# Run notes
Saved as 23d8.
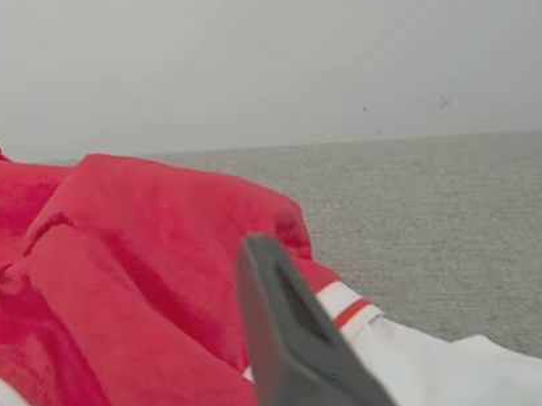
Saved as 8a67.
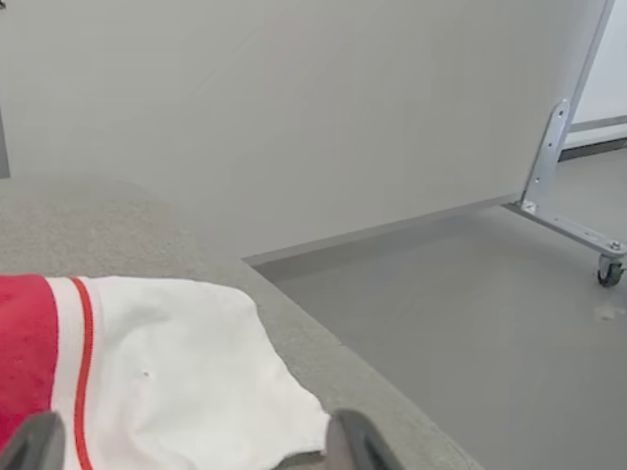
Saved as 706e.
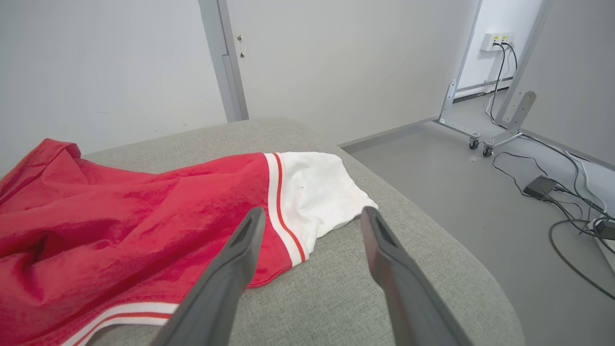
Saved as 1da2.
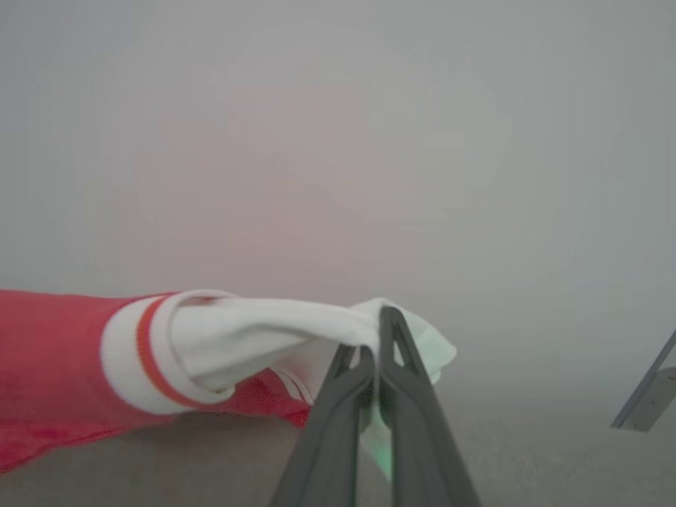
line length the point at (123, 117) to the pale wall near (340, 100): 17.9 centimeters
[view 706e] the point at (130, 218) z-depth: 19.4 centimeters
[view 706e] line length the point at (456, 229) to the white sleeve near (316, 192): 67.4 centimeters
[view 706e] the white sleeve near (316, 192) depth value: 25.2 centimeters
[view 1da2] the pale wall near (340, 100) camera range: 28.0 centimeters
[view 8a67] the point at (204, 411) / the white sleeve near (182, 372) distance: 1.8 centimeters
